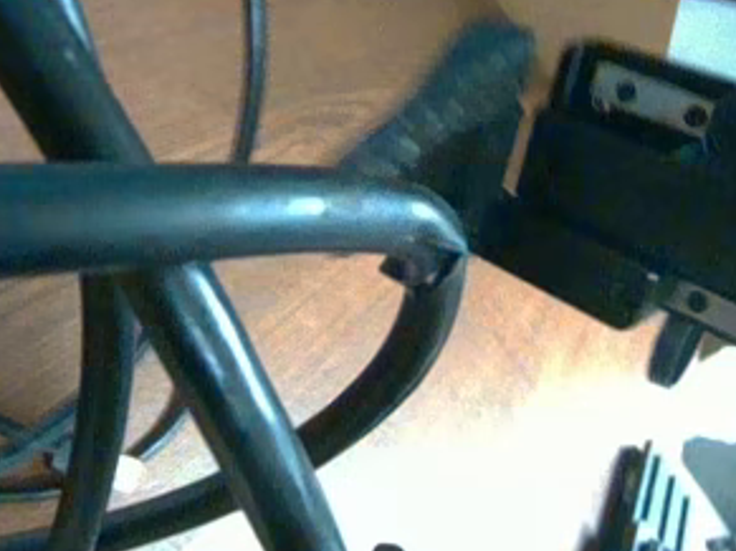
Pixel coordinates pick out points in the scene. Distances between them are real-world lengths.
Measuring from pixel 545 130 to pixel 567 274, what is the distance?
41mm

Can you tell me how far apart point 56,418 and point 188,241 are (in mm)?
263

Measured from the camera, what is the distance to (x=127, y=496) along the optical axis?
0.995ft

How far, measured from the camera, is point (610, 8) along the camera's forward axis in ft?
2.734

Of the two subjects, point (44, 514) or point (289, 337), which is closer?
point (44, 514)

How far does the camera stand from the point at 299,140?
0.492 meters

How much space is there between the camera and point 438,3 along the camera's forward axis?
29.71 inches

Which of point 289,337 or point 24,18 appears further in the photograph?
point 289,337

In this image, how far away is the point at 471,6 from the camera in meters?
0.812

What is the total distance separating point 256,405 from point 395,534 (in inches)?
13.80

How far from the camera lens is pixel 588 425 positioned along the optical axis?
58.8 cm

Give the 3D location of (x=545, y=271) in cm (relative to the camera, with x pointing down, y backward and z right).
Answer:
(-0.1, -23.2, 5.0)

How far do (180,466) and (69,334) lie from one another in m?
0.068

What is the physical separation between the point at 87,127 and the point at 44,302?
27.7 cm

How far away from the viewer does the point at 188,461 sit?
330 millimetres

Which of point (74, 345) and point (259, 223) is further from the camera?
point (74, 345)

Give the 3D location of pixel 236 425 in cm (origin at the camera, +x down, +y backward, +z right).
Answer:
(1.2, -6.6, -1.1)

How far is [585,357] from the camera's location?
0.634 metres

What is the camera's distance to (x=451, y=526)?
1.407ft

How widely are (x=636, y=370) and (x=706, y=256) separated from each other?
511mm

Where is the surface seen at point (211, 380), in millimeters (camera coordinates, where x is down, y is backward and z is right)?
(8, -65, -12)

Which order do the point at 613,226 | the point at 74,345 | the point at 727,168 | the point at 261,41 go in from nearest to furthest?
the point at 727,168
the point at 613,226
the point at 74,345
the point at 261,41

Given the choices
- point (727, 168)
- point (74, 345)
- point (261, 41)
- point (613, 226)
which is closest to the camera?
point (727, 168)
